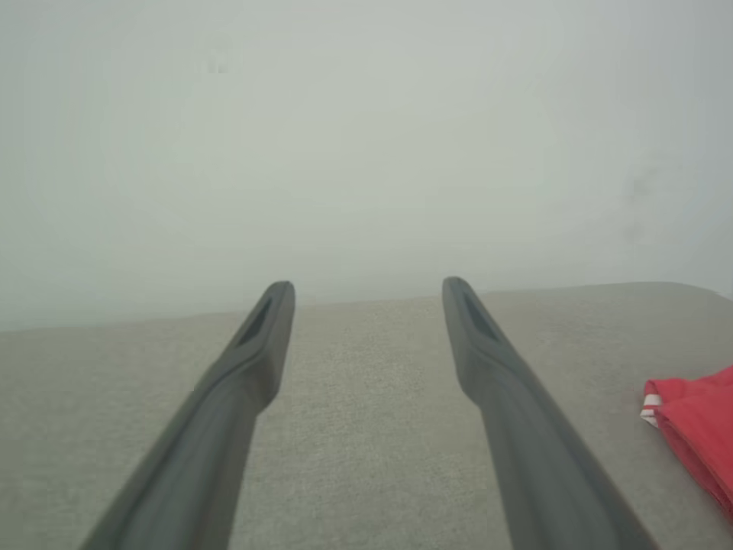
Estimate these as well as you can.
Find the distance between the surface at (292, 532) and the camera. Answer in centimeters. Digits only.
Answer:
21.0
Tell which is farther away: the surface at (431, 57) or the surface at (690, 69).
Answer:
surface at (690, 69)
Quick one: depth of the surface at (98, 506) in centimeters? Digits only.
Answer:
22.1
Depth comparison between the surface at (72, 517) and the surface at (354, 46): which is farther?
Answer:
surface at (354, 46)
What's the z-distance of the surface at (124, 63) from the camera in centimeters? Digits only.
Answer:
44.9
